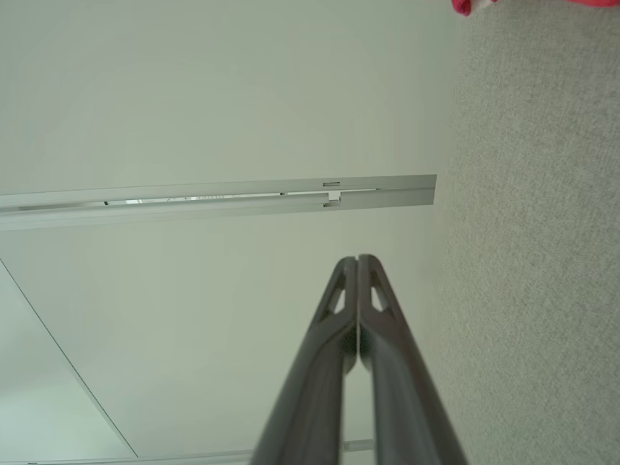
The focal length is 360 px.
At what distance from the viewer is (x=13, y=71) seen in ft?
1.742

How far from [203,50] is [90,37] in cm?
15.1

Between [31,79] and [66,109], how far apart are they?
0.191ft

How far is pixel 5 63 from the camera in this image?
0.527 metres

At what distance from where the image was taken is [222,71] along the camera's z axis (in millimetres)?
521

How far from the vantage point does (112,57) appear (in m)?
0.515

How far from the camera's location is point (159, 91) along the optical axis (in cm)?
53.3

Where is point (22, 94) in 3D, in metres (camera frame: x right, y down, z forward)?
(-0.417, -0.201, 0.544)

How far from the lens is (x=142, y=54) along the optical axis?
20.15 inches

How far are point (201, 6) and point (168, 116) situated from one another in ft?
0.518

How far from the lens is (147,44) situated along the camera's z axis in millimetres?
506

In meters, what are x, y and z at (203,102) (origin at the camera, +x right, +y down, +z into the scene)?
(-0.155, -0.190, 0.540)

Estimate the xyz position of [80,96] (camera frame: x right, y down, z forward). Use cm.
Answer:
(-33.0, -19.7, 54.0)

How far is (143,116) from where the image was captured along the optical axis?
551 millimetres

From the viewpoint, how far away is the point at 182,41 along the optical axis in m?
0.505

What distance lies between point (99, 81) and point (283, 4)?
28.2 cm
